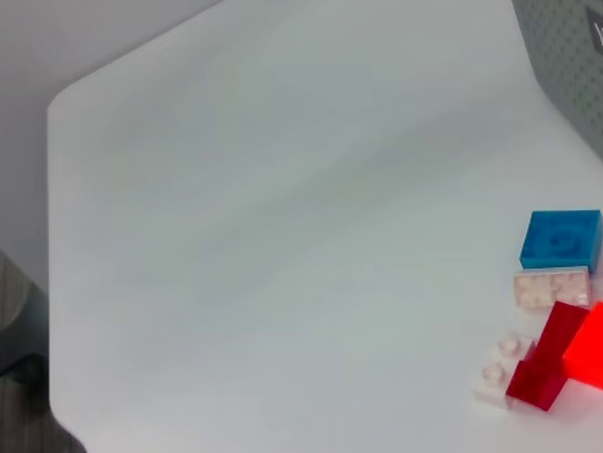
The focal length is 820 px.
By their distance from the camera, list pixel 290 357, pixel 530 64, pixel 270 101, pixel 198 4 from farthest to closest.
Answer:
pixel 198 4 → pixel 270 101 → pixel 530 64 → pixel 290 357

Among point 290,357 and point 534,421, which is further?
point 290,357

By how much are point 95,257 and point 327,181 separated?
0.166 m

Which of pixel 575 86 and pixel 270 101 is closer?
pixel 575 86

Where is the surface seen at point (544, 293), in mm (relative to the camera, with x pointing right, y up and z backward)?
(110, -30, -375)

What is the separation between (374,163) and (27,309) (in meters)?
1.200

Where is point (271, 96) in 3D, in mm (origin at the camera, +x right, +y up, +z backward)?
(-21, 93, -589)

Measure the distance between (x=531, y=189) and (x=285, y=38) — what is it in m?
0.277

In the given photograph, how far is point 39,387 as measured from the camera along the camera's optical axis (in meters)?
1.575

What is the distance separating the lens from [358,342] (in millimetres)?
407

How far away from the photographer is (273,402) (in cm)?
40.4

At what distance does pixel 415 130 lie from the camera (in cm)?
49.8

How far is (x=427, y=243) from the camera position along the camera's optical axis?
1.419 feet

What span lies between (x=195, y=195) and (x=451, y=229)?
0.618ft

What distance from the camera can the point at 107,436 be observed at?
0.434m

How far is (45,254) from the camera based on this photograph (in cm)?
83.2

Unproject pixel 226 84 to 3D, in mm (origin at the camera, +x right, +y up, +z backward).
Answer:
(-57, 108, -624)

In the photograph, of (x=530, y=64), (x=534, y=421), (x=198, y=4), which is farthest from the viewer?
(x=198, y=4)

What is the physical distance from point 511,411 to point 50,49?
1.695 feet

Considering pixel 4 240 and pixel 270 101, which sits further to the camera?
pixel 4 240

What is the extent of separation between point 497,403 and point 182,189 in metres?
0.281

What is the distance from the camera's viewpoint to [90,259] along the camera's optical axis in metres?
0.545

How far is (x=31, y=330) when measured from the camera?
1496mm
